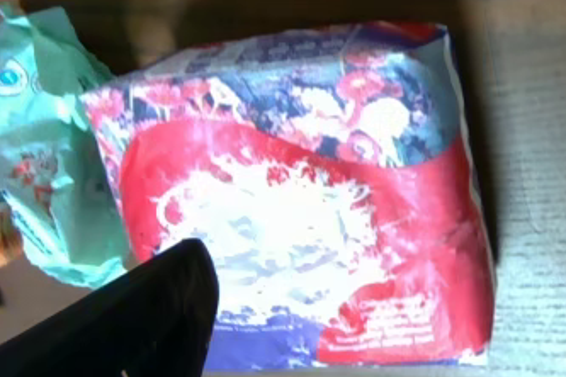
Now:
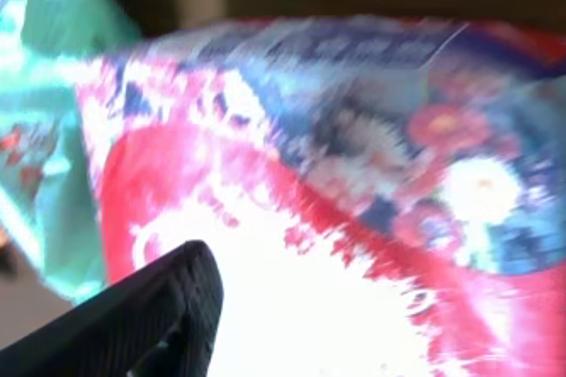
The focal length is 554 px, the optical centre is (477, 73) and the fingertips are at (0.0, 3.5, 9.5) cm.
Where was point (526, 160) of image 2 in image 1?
[408, 96]
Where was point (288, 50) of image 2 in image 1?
[248, 58]
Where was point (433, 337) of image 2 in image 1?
[372, 212]
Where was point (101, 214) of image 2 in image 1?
[120, 200]
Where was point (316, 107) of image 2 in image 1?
[276, 89]
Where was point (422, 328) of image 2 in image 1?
[364, 208]
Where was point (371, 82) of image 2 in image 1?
[308, 67]
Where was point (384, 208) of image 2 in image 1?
[330, 141]
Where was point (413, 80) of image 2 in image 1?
[335, 61]
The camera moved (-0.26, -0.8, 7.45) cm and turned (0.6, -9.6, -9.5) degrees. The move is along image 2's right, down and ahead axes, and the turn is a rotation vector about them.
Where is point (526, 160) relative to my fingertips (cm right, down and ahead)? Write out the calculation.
In image 1: (408, 96)
Lens distortion: small
With the camera's turn undone = (408, 96) rotated by (-0.6, 9.6, 9.5) degrees = (497, 98)
Disparity in y = 98 − 160 = -62 px
Pixels from centre = 98 − 73 = 25 px
Depth = (focal length × move down − pixels from centre × move ahead) ÷ disparity = (554 × (-0.8) − 25 × 7.45) ÷ (-62) = (-443.2 − 186.25) ÷ (-62) = -629.45 ÷ (-62) = 10.2 cm
Right of the camera = (x − centre x) × depth ÷ focal length = (526 − 477) × 10.2 ÷ 554 = 0.9 cm
Down from the camera = (y − centre y) × depth ÷ focal length = (160 − 73) × 10.2 ÷ 554 = 1.6 cm
Offset = (right, down, depth) − fingertips = (0.9, 1.6, 10.2) − (0.0, 3.5, 9.5) = (0.9, -1.9, 0.7) cm
Would closing now pinch that exact spot? maybe
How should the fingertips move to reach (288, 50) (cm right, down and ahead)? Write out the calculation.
In image 1: (248, 58)
Lens distortion: small
With the camera's turn undone = (248, 58) rotated by (-0.6, 9.6, 9.5) degrees = (355, 36)
Disparity in x = 355 − 288 = 67 px
Pixels from centre = 355 − 477 = -122 px
Depth = (focal length × move right − pixels from centre × move ahead) ÷ disparity = (554 × (-0.26) − (-122) × 7.45) ÷ 67 = (-144.04 − (-908.9)) ÷ 67 = 764.86 ÷ 67 = 11.4 cm
Right of the camera = (x − centre x) × depth ÷ focal length = (288 − 477) × 11.4 ÷ 554 = -3.9 cm
Down from the camera = (y − centre y) × depth ÷ focal length = (50 − 73) × 11.4 ÷ 554 = -0.5 cm
Offset = (right, down, depth) − fingertips = (-3.9, -0.5, 11.4) − (0.0, 3.5, 9.5) = (-3.9, -4.0, 1.9) cm
Would closing now pinch that exact spot? no
